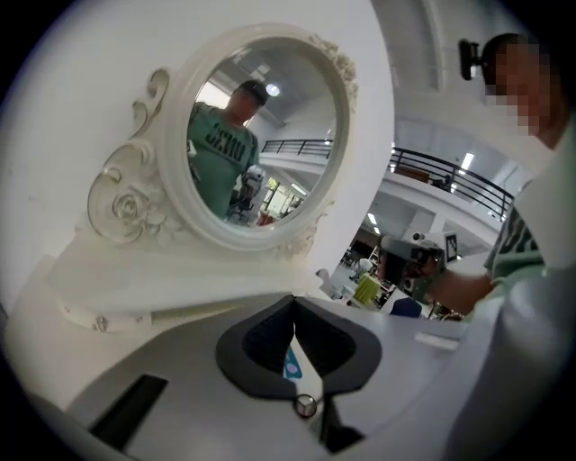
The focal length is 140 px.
Q1. What's the 3D distance the surface at (326, 290) to the surface at (312, 281) (mm)? Reply in plain English.
A1. They're about 499 millimeters apart.

Q2. Please compute the straight-line distance between the surface at (391, 242) and the surface at (364, 149). [mm] Reply in plain English.
A2. Just about 586 millimeters.

Q3. Distance of the surface at (364, 149) from the lens (mm)? Reply in plain English.
A3. Roughly 573 millimeters from the viewpoint.

Q4. depth of the surface at (326, 290)
[mm] Reply in plain English.
A4. It's about 919 millimeters away.

Q5. Given the surface at (236, 248) and the surface at (391, 242), return the one closer to the camera. Reply in plain English.
A5. I'd say the surface at (391, 242).

Q6. Tell me which of the surface at (368, 124) and the surface at (188, 207) sits nearer to the lens. Reply in plain English.
A6. The surface at (188, 207), I think.

Q7. The surface at (312, 281) — depth (mm)? Reply in plain English.
A7. I'd estimate 514 millimeters.

